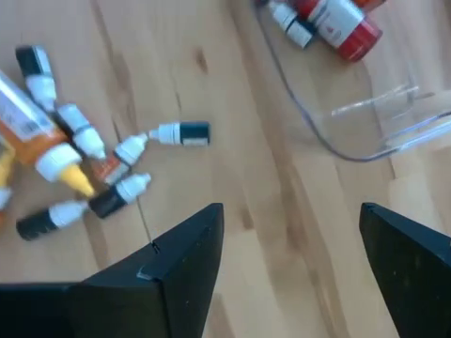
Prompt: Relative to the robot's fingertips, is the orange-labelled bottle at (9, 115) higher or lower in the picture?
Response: higher

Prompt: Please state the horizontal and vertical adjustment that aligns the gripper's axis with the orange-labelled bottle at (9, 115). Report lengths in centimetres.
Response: 19.1 cm left / 1.6 cm up

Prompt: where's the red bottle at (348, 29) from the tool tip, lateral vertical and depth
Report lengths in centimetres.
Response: 5.4 cm right / 7.5 cm up / 18.6 cm forward

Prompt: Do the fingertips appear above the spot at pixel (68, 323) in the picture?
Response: yes

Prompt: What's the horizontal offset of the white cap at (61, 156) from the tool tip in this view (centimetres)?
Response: 16.3 cm left

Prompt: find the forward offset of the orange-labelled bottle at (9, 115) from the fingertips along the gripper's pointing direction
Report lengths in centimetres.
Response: 11.2 cm

